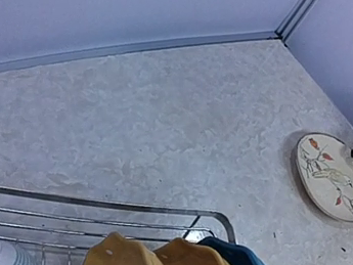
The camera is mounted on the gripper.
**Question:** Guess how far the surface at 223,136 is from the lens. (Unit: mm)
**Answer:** 609 mm

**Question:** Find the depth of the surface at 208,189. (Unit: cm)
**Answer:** 53.1 cm

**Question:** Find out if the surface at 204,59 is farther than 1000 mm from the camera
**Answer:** no

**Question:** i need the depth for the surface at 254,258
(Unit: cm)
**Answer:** 27.8 cm

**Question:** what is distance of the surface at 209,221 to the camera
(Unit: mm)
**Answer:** 498 mm

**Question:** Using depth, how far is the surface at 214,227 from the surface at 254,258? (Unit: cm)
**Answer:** 22.1 cm

